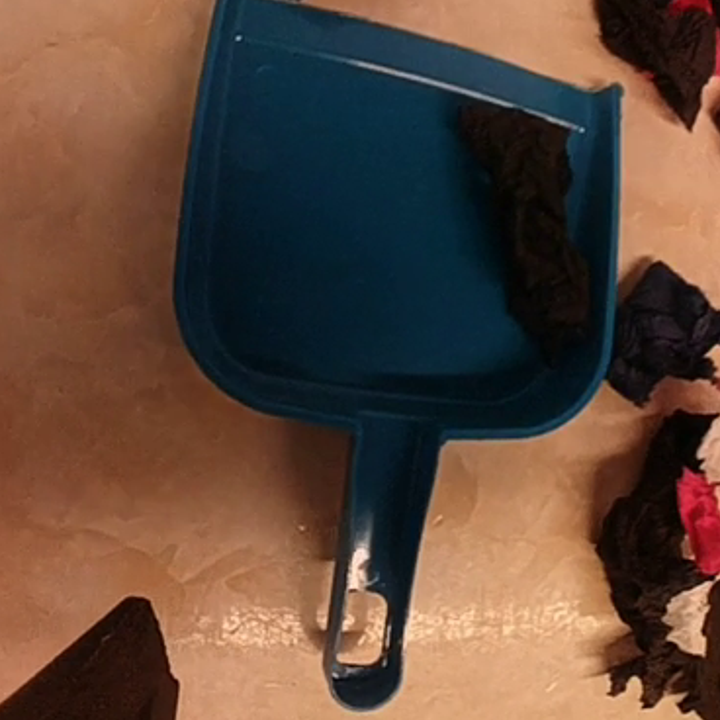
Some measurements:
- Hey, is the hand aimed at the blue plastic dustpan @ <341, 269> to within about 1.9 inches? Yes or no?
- Yes.
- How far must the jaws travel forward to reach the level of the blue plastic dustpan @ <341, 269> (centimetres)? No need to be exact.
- 10 centimetres.
